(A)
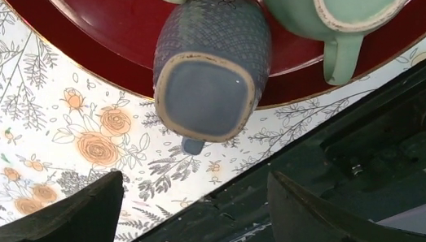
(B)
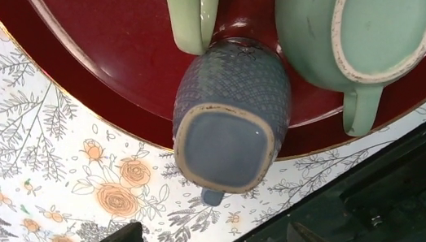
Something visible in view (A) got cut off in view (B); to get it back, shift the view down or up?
down
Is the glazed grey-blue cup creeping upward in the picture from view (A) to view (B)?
no
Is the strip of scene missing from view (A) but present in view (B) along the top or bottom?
top
